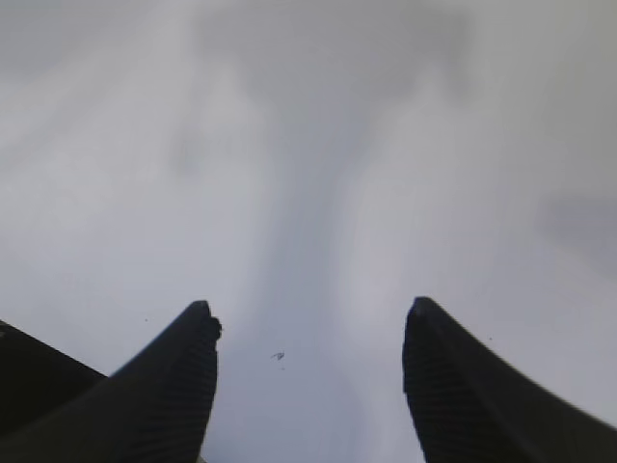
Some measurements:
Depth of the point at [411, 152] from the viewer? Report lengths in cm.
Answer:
About 30.2 centimetres.
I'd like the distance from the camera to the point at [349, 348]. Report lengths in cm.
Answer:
I'd estimate 32.0 centimetres.
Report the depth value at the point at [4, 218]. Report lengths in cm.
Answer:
Roughly 32.1 centimetres.
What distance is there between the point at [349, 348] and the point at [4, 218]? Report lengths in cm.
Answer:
Estimated: 24.8 centimetres.
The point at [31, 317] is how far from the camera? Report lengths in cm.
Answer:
Depth: 32.9 centimetres.
